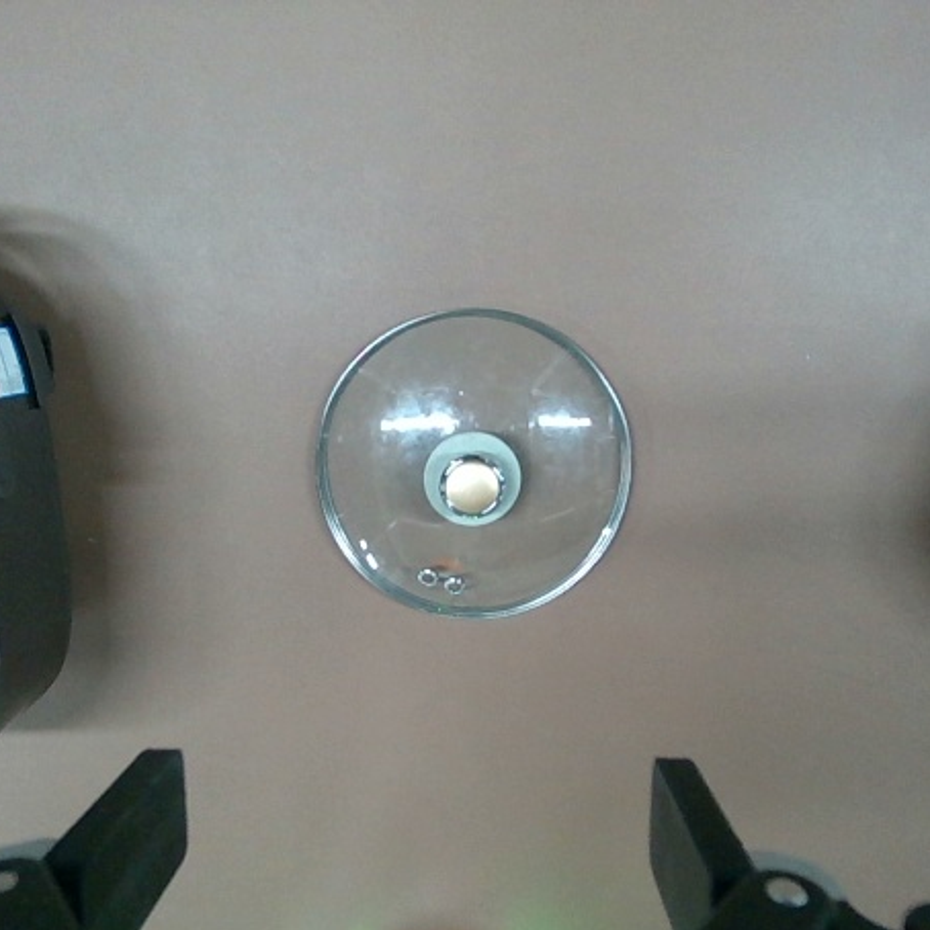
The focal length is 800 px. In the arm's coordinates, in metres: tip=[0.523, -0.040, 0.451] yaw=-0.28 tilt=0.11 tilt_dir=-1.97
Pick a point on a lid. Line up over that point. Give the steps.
Lid: pixel (474, 445)
Going straight down, the gripper lands at: (461, 481)
Offset right in the picture ≈ 0.009 m
Offset up in the picture ≈ 0.021 m
Picture right, in the arm's axes = (cos(yaw), sin(yaw)) = (cos(-0.28), sin(-0.28)) = (0.961, -0.276)
Picture up, in the arm's axes = (-sin(yaw), cos(yaw)) = (0.276, 0.961)
Move = offset right * picture right + offset up * picture up = 0.009 * (0.961, -0.276) + 0.021 * (0.276, 0.961) = (0.014, 0.018) m
Goal = tip + move = (0.523, -0.040) + (0.014, 0.018) = (0.537, -0.022) m
Distance to move = sqrt(0.014^2 + 0.018^2) = 0.023 m
Lined up before moving (within 0.02 m)? 0.023 >= 0.02, so no
